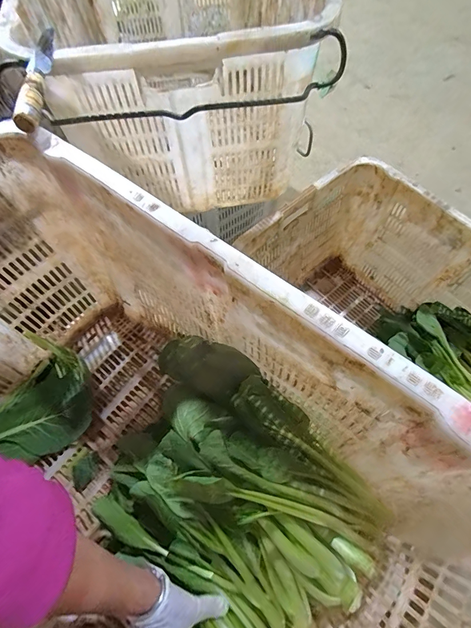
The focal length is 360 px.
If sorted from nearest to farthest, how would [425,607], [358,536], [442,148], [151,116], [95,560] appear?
[425,607] → [95,560] → [358,536] → [151,116] → [442,148]

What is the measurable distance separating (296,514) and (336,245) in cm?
86.4

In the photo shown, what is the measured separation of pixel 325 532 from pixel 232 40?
646mm

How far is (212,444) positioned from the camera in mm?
443

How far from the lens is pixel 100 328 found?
0.688 metres

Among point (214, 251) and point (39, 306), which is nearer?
point (214, 251)

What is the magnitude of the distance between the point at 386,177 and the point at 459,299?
0.363 meters

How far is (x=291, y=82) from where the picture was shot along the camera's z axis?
1.871 ft

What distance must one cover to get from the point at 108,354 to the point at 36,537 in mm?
391

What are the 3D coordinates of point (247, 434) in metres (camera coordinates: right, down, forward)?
(0.016, 0.159, 0.470)

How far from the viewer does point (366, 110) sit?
154.0cm

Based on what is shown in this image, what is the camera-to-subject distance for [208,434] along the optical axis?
45.2 cm

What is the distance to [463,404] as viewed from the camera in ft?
0.808

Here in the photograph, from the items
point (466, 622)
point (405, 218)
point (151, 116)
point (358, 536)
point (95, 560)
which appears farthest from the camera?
point (405, 218)

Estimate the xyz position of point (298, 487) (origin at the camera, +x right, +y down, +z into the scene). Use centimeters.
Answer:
(7.9, 21.8, 45.0)

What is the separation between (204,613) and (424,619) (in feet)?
0.811

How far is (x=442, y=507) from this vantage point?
35.2cm

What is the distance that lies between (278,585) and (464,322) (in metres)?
0.783

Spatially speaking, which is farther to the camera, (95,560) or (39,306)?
(39,306)

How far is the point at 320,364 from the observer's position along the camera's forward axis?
32.7cm

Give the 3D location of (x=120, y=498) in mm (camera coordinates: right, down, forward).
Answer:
(-161, 259, 503)

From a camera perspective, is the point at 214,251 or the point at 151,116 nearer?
the point at 214,251

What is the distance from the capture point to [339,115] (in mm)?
1476
